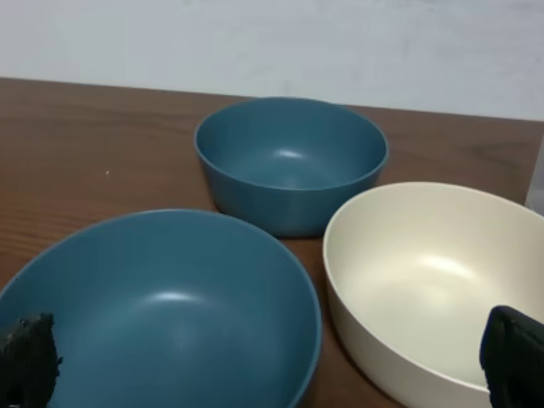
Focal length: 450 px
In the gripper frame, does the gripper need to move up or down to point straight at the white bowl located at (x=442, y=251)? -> down
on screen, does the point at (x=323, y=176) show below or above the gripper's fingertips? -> above
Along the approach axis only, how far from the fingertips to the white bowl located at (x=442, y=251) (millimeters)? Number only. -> 209
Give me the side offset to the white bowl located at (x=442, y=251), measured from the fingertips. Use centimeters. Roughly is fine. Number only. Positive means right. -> 14
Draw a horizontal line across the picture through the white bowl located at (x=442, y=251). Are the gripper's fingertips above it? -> no
